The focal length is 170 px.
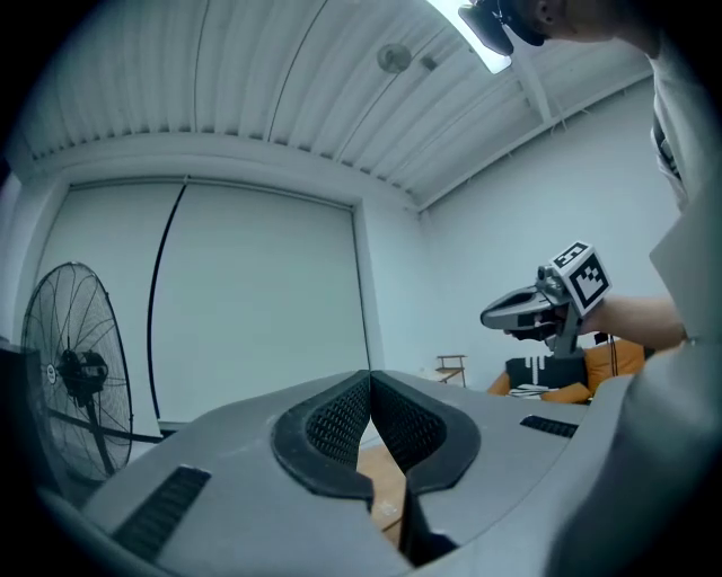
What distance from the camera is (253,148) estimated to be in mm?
1118

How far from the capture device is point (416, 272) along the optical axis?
1907mm

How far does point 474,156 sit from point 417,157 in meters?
0.663

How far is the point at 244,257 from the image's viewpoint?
1169mm

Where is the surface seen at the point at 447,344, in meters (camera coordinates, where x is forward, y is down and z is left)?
(1.871, 0.675, -0.961)

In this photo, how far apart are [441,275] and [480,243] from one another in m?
0.602

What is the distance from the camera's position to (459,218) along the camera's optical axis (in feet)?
6.121

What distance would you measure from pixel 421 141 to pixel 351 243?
1332 millimetres

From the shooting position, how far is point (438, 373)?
1378mm

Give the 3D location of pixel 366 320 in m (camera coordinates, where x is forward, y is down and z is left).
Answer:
(1.605, 0.314, 0.003)

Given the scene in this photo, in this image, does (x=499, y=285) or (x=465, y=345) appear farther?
(x=465, y=345)

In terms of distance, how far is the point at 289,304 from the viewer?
1283mm

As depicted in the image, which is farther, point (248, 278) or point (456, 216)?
point (456, 216)

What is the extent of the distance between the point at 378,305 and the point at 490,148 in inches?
82.38

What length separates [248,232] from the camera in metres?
1.228

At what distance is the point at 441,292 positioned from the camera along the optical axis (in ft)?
6.752

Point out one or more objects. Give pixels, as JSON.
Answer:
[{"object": "standing fan", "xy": [70, 379]}, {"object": "wooden counter", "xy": [384, 479]}]

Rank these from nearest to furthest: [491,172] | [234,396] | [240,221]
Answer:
1. [234,396]
2. [240,221]
3. [491,172]
